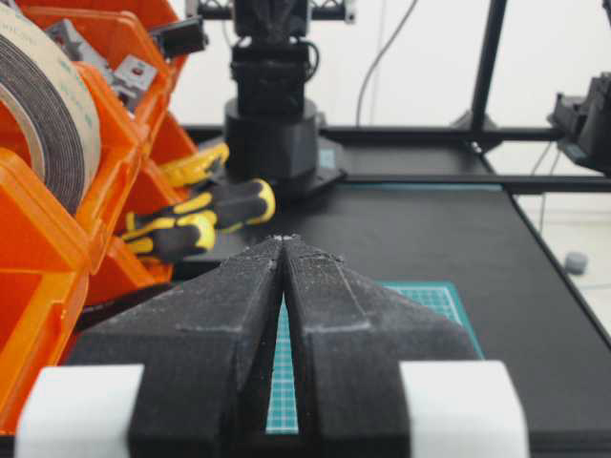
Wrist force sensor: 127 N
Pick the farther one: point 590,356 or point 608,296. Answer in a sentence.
Point 608,296 is further away.
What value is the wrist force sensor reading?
The wrist force sensor reads 127 N.
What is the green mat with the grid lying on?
The black work surface.
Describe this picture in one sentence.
A black gripper points over a dark work surface with a green grid mat on it, with orange bins holding tape and tools on the left and black equipment behind.
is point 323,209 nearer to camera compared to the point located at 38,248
no
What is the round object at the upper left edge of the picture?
A roll of tape.
